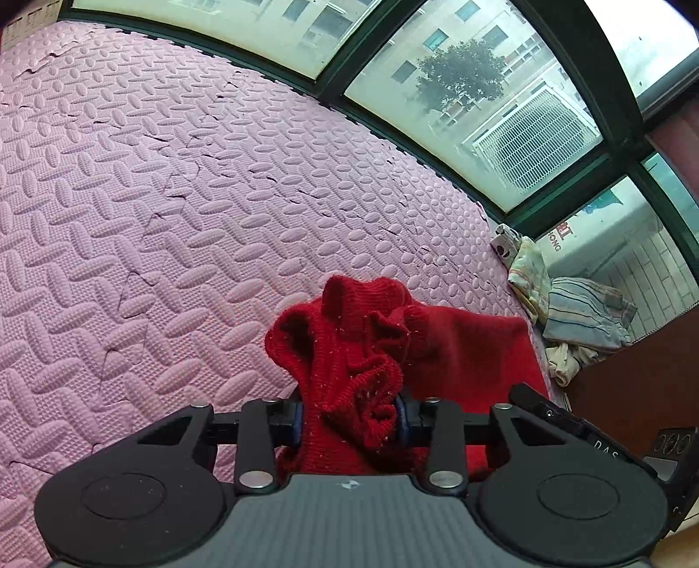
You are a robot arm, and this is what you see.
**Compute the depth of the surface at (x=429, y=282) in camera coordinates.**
0.391 m

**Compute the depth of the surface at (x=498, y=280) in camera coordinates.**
0.547 m

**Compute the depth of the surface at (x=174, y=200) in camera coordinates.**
0.226 m

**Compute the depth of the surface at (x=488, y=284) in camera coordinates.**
0.508 m

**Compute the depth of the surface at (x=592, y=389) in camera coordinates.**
0.480 m

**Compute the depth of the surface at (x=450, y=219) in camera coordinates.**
0.547 m

